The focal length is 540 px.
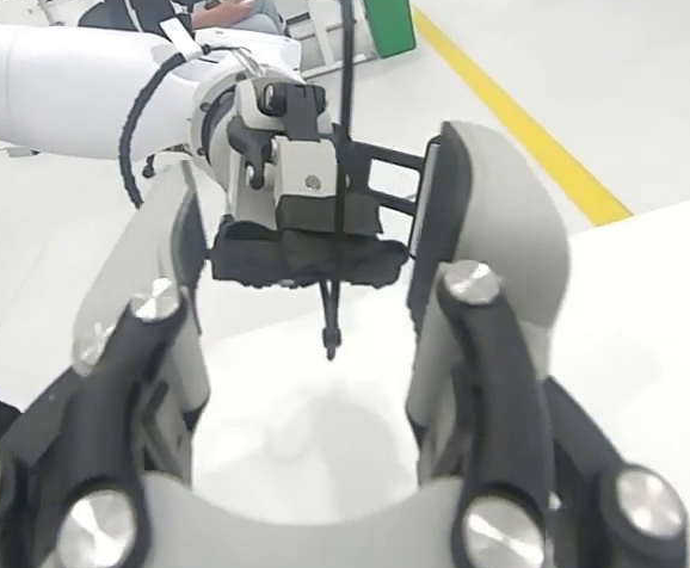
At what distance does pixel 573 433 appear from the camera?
81 mm

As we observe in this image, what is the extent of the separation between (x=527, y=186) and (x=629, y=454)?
0.34 metres

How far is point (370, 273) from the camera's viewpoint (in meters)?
0.16

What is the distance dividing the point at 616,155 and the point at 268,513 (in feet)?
5.16

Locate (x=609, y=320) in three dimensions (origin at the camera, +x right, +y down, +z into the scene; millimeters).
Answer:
(204, 21, 450)

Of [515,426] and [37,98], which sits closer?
[515,426]

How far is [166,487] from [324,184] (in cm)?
11.2

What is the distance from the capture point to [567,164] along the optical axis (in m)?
1.64

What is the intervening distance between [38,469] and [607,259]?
499 mm

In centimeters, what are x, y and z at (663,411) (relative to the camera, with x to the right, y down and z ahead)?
(20.6, 7.5, 39.5)

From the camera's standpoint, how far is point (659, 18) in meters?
2.11

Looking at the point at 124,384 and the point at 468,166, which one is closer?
the point at 124,384

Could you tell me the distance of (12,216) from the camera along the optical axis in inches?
95.68

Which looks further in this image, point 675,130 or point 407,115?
point 407,115

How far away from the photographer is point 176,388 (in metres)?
0.09

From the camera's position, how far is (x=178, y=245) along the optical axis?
3.79 inches

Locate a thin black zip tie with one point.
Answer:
(337, 133)

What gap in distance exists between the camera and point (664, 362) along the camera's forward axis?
0.42 m
